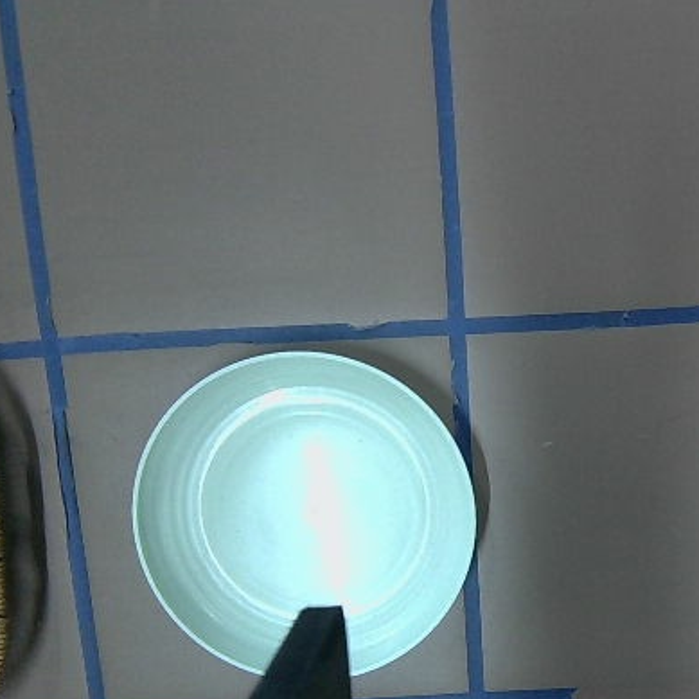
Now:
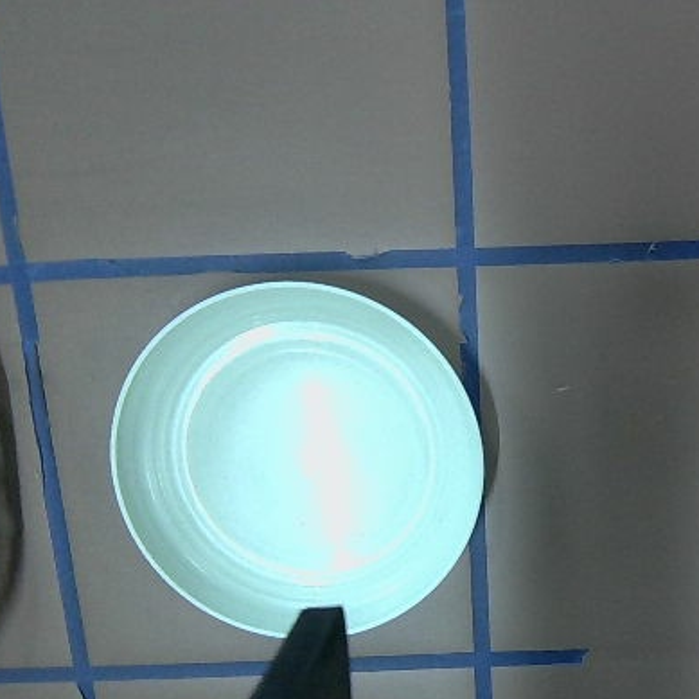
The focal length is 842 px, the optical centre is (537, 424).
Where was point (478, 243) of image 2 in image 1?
[468, 313]
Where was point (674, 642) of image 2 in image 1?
[657, 679]
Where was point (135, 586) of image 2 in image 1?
[151, 635]
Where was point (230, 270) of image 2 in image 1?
[244, 342]
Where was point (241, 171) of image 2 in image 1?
[254, 253]
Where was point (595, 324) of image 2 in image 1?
[576, 385]
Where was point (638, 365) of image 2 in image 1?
[616, 422]
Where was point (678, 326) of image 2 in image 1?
[651, 385]
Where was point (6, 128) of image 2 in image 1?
[43, 218]
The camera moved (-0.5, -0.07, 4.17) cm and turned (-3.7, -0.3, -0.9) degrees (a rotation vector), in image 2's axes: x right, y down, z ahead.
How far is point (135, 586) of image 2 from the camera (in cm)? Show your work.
Match in image 1: (151, 635)
Lens distortion: small
Corrected for the turn = (151, 635) rotated by (3.7, 0.3, 0.9) degrees = (159, 572)
Shift in x = 159 - 135 = 24 px
Pixels from centre = 159 - 537 = -378 px
Depth = (focal length · move right - pixels from centre · move ahead) / shift = (842 · (-0.5) - (-378) · 4.17) / 24 = (-421 - (-1576.26)) / 24 = 1155.26 / 24 = 48.1 cm
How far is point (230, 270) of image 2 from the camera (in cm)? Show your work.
Match in image 1: (244, 342)
Lens distortion: small
Corrected for the turn = (244, 342) rotated by (3.7, 0.3, 0.9) degrees = (248, 282)
Shift in x = 248 - 230 = 18 px
Pixels from centre = 248 - 537 = -289 px
Depth = (focal length · move right - pixels from centre · move ahead) / shift = (842 · (-0.5) - (-289) · 4.17) / 18 = (-421 - (-1205.13)) / 18 = 784.13 / 18 = 43.6 cm
